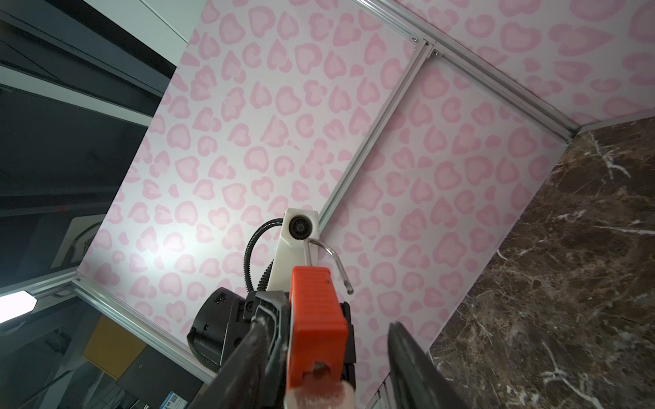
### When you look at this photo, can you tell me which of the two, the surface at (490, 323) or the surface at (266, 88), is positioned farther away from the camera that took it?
the surface at (266, 88)

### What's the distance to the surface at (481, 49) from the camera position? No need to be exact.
52 cm

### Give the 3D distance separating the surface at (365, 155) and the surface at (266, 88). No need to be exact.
32 cm

